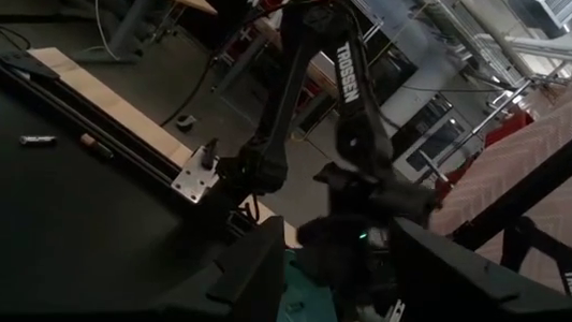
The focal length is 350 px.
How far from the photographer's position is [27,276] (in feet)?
1.125

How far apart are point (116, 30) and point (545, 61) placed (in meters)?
4.235

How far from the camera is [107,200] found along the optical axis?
0.484 meters

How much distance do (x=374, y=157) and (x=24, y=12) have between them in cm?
275.8

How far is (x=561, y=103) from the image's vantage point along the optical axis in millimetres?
1291

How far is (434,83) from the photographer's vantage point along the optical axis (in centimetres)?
446.0

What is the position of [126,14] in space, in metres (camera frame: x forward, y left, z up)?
(2.661, 1.183, 1.087)

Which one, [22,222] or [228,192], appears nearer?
[22,222]

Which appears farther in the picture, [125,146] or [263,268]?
[125,146]

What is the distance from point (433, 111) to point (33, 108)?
15.437ft

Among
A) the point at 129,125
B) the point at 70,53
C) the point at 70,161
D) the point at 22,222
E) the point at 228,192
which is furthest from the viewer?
the point at 70,53

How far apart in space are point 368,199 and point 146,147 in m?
0.390

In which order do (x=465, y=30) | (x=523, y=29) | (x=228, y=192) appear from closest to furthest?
(x=228, y=192) < (x=523, y=29) < (x=465, y=30)

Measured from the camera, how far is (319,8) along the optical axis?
0.542 meters

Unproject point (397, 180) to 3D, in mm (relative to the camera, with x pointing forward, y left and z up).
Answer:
(431, -141, -25)

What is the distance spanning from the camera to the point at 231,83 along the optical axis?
2.908 m

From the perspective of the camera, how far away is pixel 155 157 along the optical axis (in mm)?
602

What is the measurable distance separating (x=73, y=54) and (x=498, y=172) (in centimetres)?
255.4

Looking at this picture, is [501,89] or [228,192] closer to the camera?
[228,192]

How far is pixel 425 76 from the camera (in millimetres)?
4451

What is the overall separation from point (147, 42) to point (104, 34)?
755mm

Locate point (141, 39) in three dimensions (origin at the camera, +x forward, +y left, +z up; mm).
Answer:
(2924, 1180, 995)

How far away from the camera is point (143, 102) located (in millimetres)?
2455
